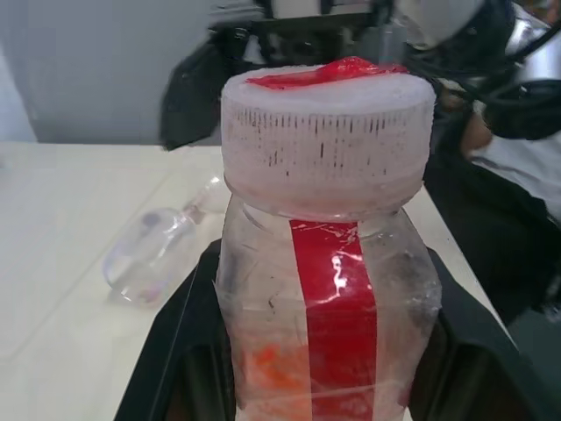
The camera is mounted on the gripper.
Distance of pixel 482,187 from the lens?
about 89.5 centimeters
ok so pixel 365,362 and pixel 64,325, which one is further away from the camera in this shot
pixel 64,325
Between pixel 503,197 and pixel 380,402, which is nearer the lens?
pixel 380,402
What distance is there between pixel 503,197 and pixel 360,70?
about 99.1 centimeters
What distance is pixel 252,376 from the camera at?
about 6.5 centimeters
